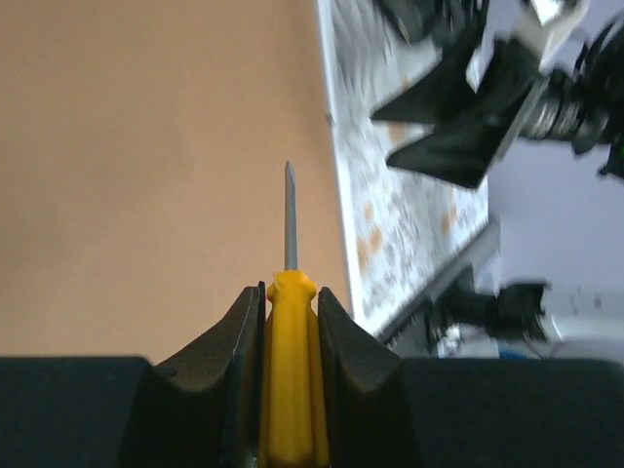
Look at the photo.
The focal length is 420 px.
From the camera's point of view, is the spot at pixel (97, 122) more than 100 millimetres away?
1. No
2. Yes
2.
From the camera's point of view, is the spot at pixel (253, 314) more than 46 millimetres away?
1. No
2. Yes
2.
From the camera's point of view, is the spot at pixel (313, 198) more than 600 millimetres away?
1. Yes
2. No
2.
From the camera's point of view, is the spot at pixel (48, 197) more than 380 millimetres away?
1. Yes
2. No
2.
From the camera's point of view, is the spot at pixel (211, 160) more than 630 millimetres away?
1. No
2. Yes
1.
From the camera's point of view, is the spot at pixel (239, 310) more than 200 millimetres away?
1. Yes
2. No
2.
